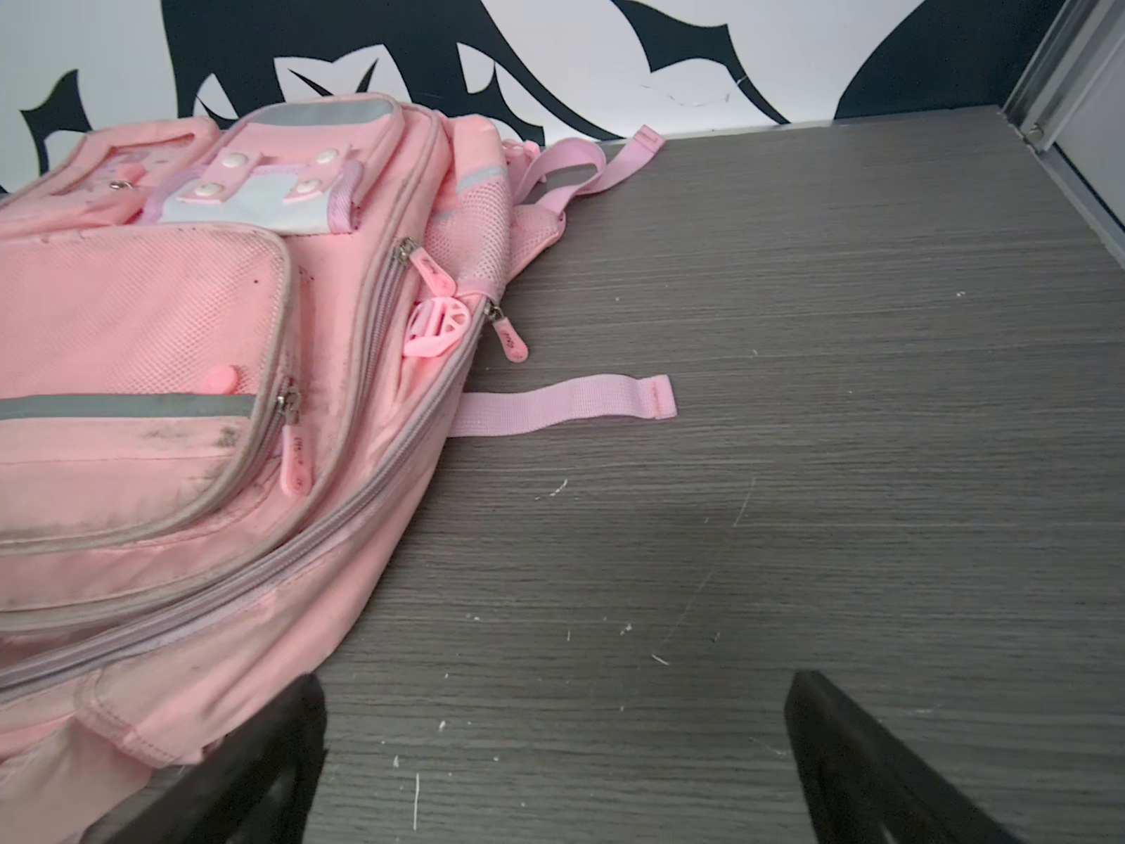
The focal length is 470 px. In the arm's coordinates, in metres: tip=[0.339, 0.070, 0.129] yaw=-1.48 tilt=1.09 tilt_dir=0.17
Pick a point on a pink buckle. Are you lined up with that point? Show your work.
Pink buckle: pixel (438, 321)
Going straight down, the gripper lands at: (603, 739)
Offset right in the picture: about -0.074 m
Offset up in the picture: about 0.175 m
Picture right, in the arm's axes = (cos(yaw), sin(yaw)) = (cos(-1.48), sin(-1.48)) = (0.091, -0.996)
Picture up, in the arm's axes = (-sin(yaw), cos(yaw)) = (0.996, 0.091)
Move = offset right * picture right + offset up * picture up = -0.074 * (0.091, -0.996) + 0.175 * (0.996, 0.091) = (0.168, 0.090) m
Goal = tip + move = (0.339, 0.070) + (0.168, 0.090) = (0.507, 0.160) m
Length of the move = sqrt(0.168^2 + 0.090^2) = 0.191 m
Lined up (within 0.02 m)? 0.191 >= 0.02, so no
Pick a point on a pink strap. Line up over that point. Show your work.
Pink strap: pixel (494, 414)
Going straight down, the gripper lands at: (603, 739)
Offset right in the picture: about -0.054 m
Offset up in the picture: about 0.149 m
Picture right, in the arm's axes = (cos(yaw), sin(yaw)) = (cos(-1.48), sin(-1.48)) = (0.091, -0.996)
Picture up, in the arm's axes = (-sin(yaw), cos(yaw)) = (0.996, 0.091)
Move = offset right * picture right + offset up * picture up = -0.054 * (0.091, -0.996) + 0.149 * (0.996, 0.091) = (0.143, 0.067) m
Goal = tip + move = (0.339, 0.070) + (0.143, 0.067) = (0.482, 0.137) m
Length of the move = sqrt(0.143^2 + 0.067^2) = 0.158 m
Lined up already (within 0.02 m)? 0.158 >= 0.02, so no
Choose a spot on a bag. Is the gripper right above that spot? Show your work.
Bag: pixel (199, 323)
Going straight down, the gripper lands at: (603, 739)
Offset right in the picture: about -0.171 m
Offset up in the picture: about 0.150 m
Picture right, in the arm's axes = (cos(yaw), sin(yaw)) = (cos(-1.48), sin(-1.48)) = (0.091, -0.996)
Picture up, in the arm's axes = (-sin(yaw), cos(yaw)) = (0.996, 0.091)
Move = offset right * picture right + offset up * picture up = -0.171 * (0.091, -0.996) + 0.150 * (0.996, 0.091) = (0.134, 0.184) m
Goal = tip + move = (0.339, 0.070) + (0.134, 0.184) = (0.473, 0.254) m
Length of the move = sqrt(0.134^2 + 0.184^2) = 0.228 m
Lined up (within 0.02 m)? 0.228 >= 0.02, so no
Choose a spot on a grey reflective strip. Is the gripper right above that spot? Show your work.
Grey reflective strip: pixel (494, 171)
Going straight down, the gripper lands at: (603, 739)
Offset right in the picture: about -0.048 m
Offset up in the picture: about 0.282 m
Picture right, in the arm's axes = (cos(yaw), sin(yaw)) = (cos(-1.48), sin(-1.48)) = (0.091, -0.996)
Picture up, in the arm's axes = (-sin(yaw), cos(yaw)) = (0.996, 0.091)
Move = offset right * picture right + offset up * picture up = -0.048 * (0.091, -0.996) + 0.282 * (0.996, 0.091) = (0.277, 0.073) m
Goal = tip + move = (0.339, 0.070) + (0.277, 0.073) = (0.616, 0.143) m
Length of the move = sqrt(0.277^2 + 0.073^2) = 0.286 m
Lined up (within 0.02 m)? 0.286 >= 0.02, so no
